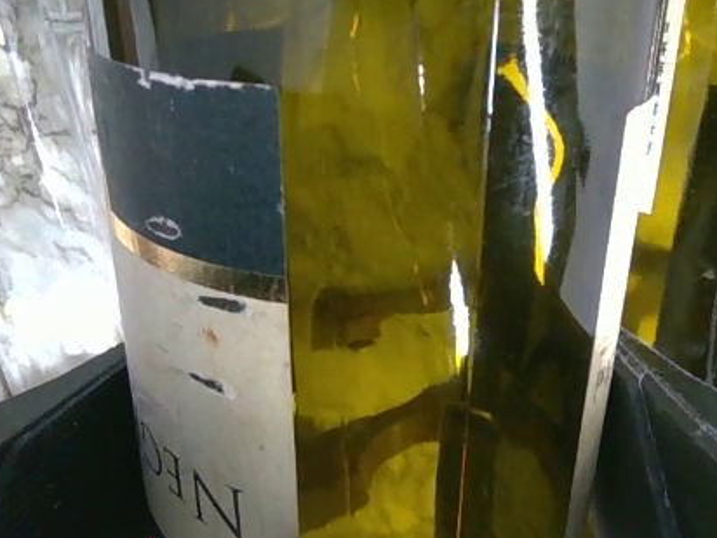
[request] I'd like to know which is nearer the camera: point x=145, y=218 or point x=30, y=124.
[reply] point x=145, y=218
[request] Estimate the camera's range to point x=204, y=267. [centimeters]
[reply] 7.8cm
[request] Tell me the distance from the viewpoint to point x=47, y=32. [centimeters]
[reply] 32.5cm
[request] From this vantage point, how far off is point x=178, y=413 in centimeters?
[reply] 9.0cm
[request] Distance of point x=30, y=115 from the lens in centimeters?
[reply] 33.1cm
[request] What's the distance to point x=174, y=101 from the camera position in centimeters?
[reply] 7.2cm
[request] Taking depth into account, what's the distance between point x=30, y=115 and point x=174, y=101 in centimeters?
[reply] 29.2cm
